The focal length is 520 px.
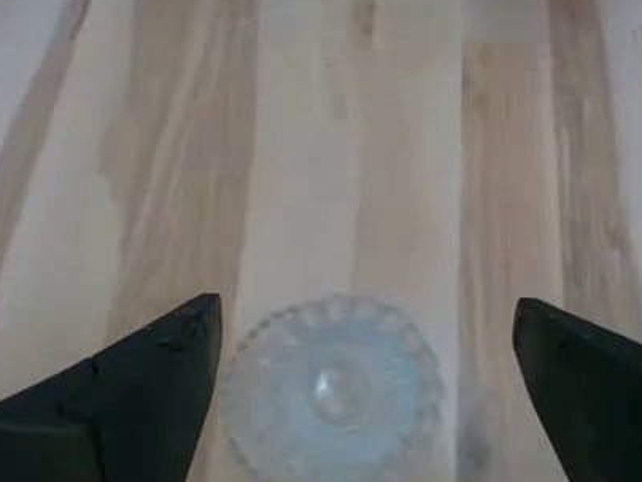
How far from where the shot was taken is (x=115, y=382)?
68 millimetres

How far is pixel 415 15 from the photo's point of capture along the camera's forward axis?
25.0 centimetres

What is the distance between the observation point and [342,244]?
0.21 meters

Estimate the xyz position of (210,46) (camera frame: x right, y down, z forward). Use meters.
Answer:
(-0.051, -0.091, 0.238)

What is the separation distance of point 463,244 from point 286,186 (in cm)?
7.7

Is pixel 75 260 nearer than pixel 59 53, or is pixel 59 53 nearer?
pixel 75 260

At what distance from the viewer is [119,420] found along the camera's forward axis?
6.4cm

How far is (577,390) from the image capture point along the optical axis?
0.277 ft

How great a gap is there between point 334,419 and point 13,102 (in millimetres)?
191

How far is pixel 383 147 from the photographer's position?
0.741ft

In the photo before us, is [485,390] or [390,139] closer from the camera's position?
[485,390]

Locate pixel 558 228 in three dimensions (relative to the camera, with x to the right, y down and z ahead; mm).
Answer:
(101, -5, 217)

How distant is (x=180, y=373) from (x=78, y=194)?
155 mm

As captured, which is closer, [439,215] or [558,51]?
[439,215]

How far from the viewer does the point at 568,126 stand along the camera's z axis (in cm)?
23.4

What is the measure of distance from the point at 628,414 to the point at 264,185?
0.17 meters

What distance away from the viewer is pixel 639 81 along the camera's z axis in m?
0.24
